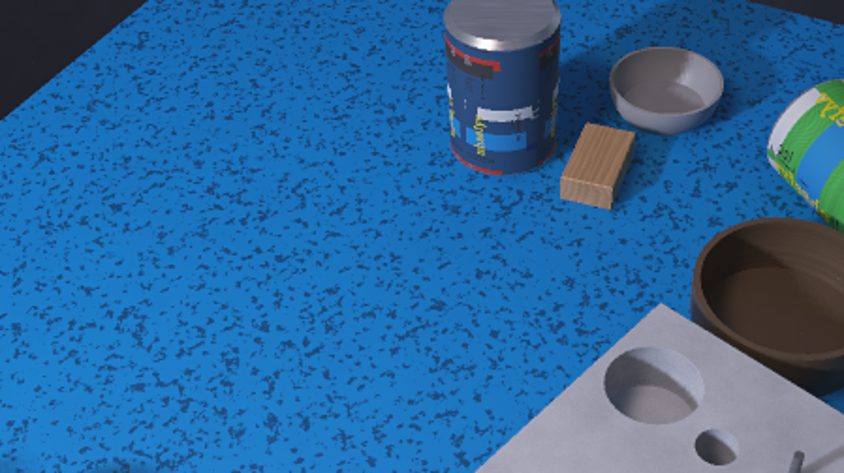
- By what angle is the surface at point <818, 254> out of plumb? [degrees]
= 4
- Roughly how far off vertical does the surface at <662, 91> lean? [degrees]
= 89
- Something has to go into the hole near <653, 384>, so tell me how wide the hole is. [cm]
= 5.3
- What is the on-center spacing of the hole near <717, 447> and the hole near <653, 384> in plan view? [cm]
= 4.9
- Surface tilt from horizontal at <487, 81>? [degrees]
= 90
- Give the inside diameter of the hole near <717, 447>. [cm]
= 2.3
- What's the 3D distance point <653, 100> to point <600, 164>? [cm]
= 9.9
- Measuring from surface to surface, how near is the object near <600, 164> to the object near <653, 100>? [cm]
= 1.5
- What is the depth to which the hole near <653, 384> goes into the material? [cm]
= 3.4
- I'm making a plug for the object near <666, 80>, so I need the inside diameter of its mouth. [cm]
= 7.5
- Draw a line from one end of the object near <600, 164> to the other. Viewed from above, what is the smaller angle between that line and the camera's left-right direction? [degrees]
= 68
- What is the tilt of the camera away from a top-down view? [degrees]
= 46
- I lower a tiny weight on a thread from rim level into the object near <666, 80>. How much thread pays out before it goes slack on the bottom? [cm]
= 2.3
